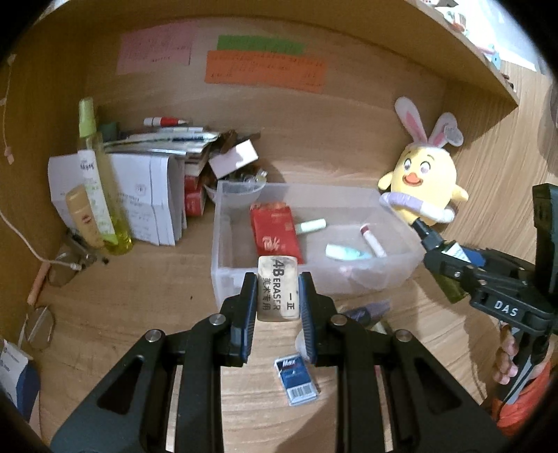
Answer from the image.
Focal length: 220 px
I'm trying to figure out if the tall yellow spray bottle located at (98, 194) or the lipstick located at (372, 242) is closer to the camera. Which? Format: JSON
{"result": "tall yellow spray bottle"}
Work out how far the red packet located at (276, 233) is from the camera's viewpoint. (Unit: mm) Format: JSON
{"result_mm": 283}
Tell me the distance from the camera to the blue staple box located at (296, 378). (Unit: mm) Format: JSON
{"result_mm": 160}
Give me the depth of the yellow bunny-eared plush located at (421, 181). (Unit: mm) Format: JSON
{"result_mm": 341}
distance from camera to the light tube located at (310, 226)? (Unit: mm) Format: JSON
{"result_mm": 336}
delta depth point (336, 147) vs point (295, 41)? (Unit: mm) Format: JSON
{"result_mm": 140}
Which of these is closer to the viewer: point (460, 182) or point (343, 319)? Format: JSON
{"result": "point (343, 319)"}
